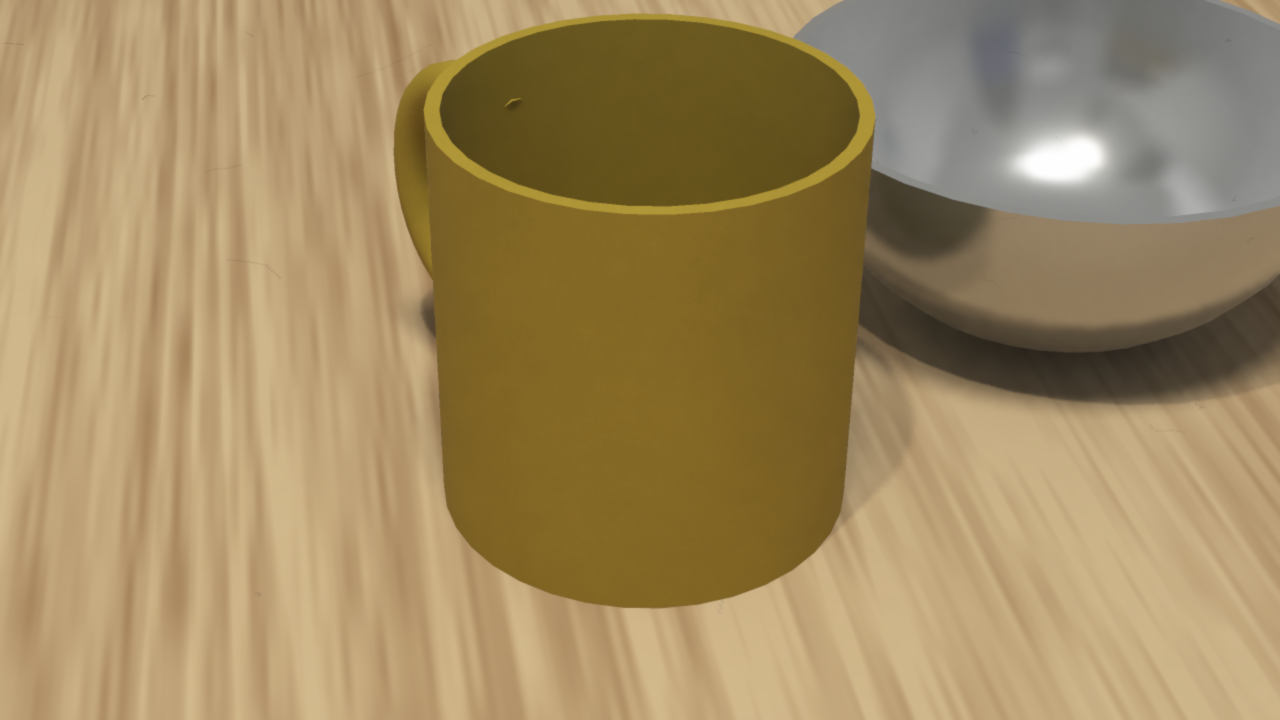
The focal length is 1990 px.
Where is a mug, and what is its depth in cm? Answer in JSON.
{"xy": [641, 327], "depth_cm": 36.5}
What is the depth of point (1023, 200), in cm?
53.5
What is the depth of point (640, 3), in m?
0.66
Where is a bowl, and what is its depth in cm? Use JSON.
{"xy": [1067, 148], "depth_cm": 53.9}
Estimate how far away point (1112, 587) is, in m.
0.41
